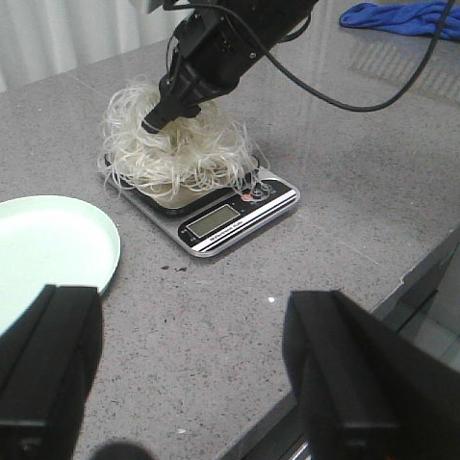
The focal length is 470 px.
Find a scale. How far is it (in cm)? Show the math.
Position in the image: (214, 221)
Edges: (157, 225), (297, 201)
Size in the image = √((297 - 157)² + (225 - 201)²) = 142 px
Actual size ≈ 14.9 cm
Distance = focal length · actual size / size in the image = 470 · 14.9 / 142 = 49.3 cm
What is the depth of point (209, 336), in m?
0.393
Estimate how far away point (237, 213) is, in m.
0.478
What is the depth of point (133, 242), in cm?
48.0
